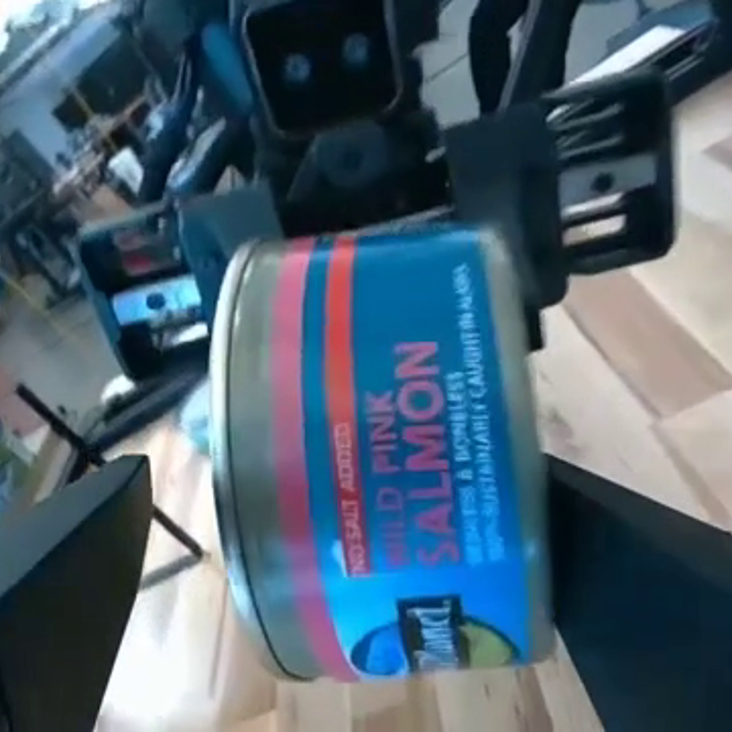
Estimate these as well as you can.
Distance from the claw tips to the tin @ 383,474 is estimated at 0.022 m.
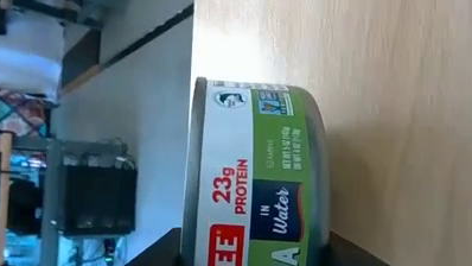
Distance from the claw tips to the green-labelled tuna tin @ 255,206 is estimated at 0.027 m.
